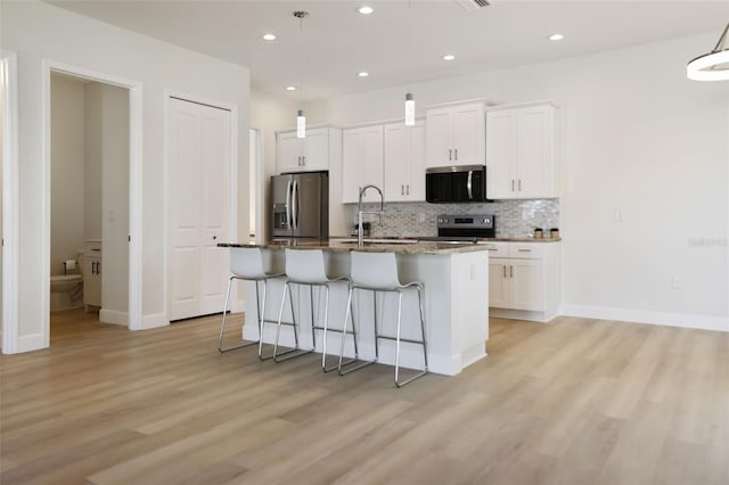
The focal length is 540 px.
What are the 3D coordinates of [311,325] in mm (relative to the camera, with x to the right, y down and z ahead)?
(-439, 685, 4445)

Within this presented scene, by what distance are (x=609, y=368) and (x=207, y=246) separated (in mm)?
4227

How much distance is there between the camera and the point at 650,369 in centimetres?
385

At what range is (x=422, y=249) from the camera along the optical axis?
11.3ft

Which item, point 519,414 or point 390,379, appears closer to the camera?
point 519,414

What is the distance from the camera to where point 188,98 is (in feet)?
18.8

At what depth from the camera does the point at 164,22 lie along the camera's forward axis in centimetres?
495

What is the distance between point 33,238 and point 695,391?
198 inches

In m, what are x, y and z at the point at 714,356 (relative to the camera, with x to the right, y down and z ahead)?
(2.74, 0.90, 4.20)

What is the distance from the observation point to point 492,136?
20.3ft

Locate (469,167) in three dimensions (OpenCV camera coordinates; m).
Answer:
(1.25, -0.88, 6.34)

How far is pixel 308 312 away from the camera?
14.7 feet

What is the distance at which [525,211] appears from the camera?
20.8ft

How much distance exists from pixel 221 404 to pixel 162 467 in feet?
2.66

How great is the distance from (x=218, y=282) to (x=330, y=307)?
232 centimetres

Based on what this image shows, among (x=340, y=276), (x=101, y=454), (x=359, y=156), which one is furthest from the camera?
(x=359, y=156)

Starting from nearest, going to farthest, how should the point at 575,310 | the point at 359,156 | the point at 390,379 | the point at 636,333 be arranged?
1. the point at 390,379
2. the point at 636,333
3. the point at 575,310
4. the point at 359,156

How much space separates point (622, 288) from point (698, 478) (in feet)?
12.9

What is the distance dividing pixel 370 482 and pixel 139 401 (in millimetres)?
1674

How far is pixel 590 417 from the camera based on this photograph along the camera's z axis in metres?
2.89

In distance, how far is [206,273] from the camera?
604cm

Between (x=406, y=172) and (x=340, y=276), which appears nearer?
(x=340, y=276)

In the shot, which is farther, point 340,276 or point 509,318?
point 509,318
